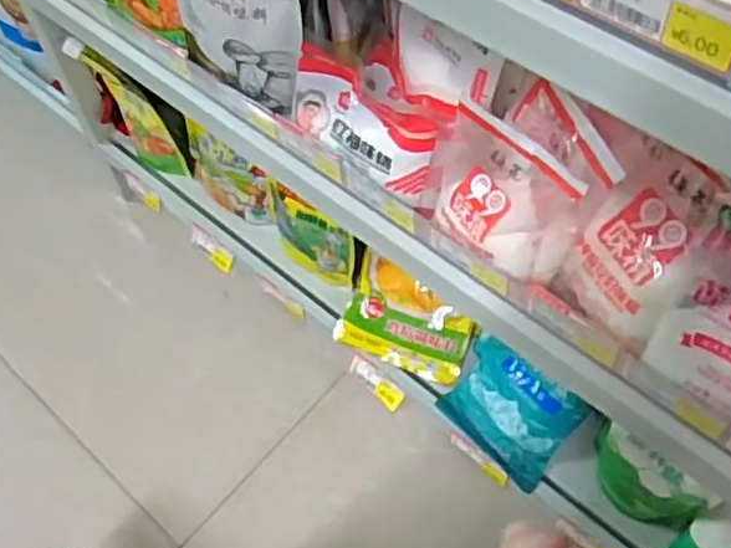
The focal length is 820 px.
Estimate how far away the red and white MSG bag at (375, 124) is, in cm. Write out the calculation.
Opposite edges: (297, 81), (431, 168)
Real size ≈ 12.0 cm
Apparent size = sqrt((431 - 297)^2 + (168 - 81)^2) = 160 px
Distance = focal length * real size / apparent size = 820 * 12.0 / 160 = 61.5 cm
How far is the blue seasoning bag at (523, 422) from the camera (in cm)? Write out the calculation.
Opposite edges: (473, 341), (583, 422)
Real size ≈ 13.0 cm
Apparent size = sqrt((583 - 473)^2 + (422 - 341)^2) = 137 px
Distance = focal length * real size / apparent size = 820 * 13.0 / 137 = 77.8 cm
